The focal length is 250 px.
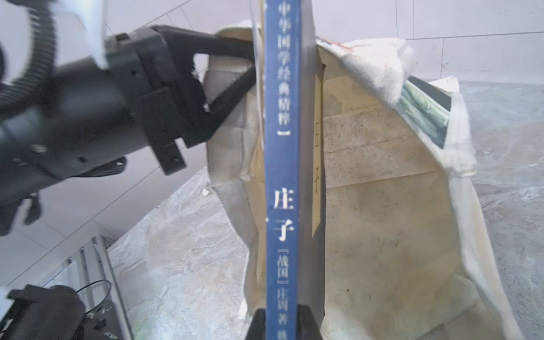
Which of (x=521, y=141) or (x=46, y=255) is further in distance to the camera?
(x=46, y=255)

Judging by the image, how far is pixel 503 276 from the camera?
10.25 inches

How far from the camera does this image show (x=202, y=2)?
2.114 feet

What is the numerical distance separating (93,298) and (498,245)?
64.0cm

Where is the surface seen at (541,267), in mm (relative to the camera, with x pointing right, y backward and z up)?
(283, -253, -95)

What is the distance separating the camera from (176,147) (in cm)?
16.0

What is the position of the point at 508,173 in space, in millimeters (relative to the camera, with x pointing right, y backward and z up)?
(328, -335, -4)

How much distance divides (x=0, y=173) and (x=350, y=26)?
0.664 metres

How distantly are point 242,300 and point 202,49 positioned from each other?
316 millimetres

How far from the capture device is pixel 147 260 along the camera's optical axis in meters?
0.504

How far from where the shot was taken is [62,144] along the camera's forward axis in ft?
0.493

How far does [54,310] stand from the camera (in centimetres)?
30.8

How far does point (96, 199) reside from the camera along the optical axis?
0.607 m

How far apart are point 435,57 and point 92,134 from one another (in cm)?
61.8

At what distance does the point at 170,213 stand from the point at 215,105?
0.459 metres

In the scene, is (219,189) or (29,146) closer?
(29,146)

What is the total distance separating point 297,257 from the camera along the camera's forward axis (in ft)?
0.235

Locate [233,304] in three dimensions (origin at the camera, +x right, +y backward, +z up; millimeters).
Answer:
(-54, -364, -179)

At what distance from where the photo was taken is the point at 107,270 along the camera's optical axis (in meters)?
0.524

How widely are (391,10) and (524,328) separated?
54.2 cm

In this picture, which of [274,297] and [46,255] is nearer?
[274,297]

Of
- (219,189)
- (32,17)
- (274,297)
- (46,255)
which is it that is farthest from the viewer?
(46,255)

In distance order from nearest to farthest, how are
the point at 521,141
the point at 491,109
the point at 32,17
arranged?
the point at 32,17 < the point at 521,141 < the point at 491,109
